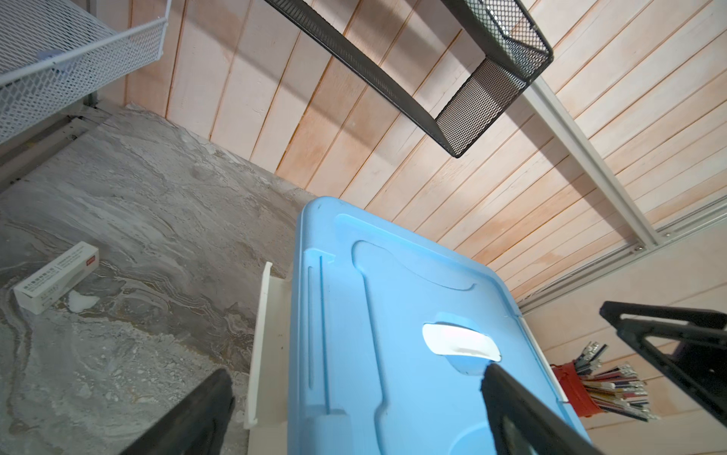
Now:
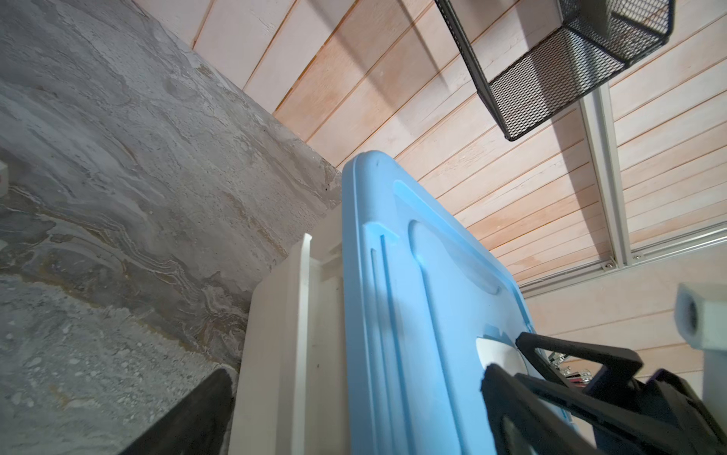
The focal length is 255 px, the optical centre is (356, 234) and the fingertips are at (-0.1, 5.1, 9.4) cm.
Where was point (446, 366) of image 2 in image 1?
[377, 344]
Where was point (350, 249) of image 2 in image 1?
[295, 268]
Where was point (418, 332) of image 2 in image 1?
[347, 320]
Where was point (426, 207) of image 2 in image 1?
[375, 229]
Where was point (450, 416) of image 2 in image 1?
[371, 377]
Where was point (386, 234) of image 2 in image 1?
[323, 255]
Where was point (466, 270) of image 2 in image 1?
[423, 272]
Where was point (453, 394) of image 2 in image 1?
[381, 362]
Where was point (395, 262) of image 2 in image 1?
[331, 273]
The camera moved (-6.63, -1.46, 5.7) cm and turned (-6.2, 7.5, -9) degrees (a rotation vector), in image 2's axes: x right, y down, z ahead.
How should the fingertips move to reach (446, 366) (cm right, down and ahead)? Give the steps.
Match in image 1: (377, 344)
Lens distortion: small
Without the rotation = (377, 344) rotated by (6.2, -7.5, 9) degrees = (329, 312)
Disparity in x = 329 − 446 = -117 px
Pixels from centre = 329 − 356 = -27 px
Depth = (focal length × move right − pixels from centre × move ahead) / disparity = (255 × (-6.63) − (-27) × 5.7) / (-117) = (-1690.65 − (-153.9)) / (-117) = -1536.75 / (-117) = 13.1 cm
Right of the camera ≈ 4.7 cm
Down from the camera ≈ 6.4 cm
Offset = (right, down, depth) − fingertips = (4.7, 6.4, 13.1) − (-0.1, 5.1, 9.4) = (4.8, 1.3, 3.7) cm
Between the fingers? no
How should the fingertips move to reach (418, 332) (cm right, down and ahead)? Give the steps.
Match in image 1: (347, 320)
Lens distortion: small
Without the rotation = (347, 320) rotated by (6.2, -7.5, 9) degrees = (303, 286)
Disparity in x = 303 − 418 = -115 px
Pixels from centre = 303 − 356 = -53 px
Depth = (focal length × move right − pixels from centre × move ahead) / disparity = (255 × (-6.63) − (-53) × 5.7) / (-115) = (-1690.65 − (-302.1)) / (-115) = -1388.55 / (-115) = 12.1 cm
Right of the camera ≈ 3.0 cm
Down from the camera ≈ 4.3 cm
Offset = (right, down, depth) − fingertips = (3.0, 4.3, 12.1) − (-0.1, 5.1, 9.4) = (3.1, -0.8, 2.7) cm
Between the fingers? no
